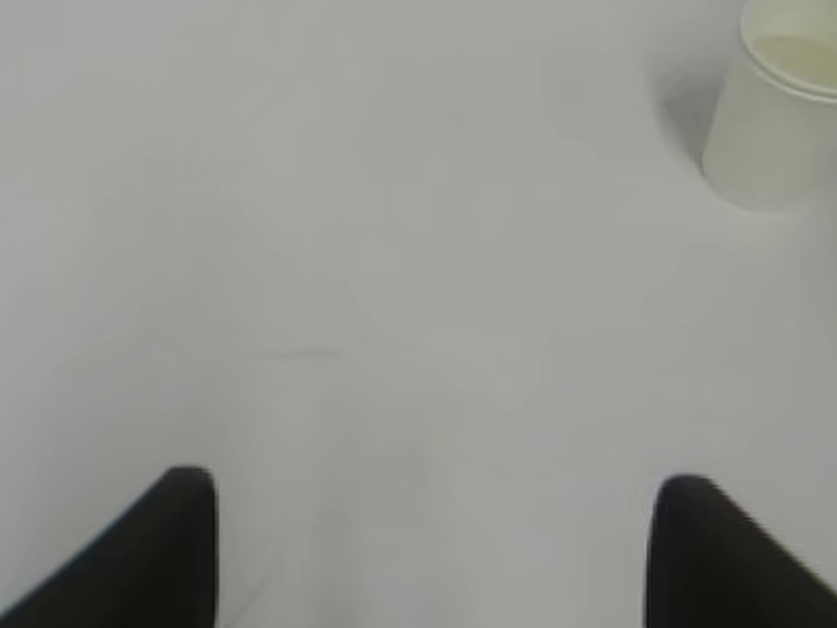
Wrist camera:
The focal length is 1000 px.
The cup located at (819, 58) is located 40 cm from the end effector's fingertips.
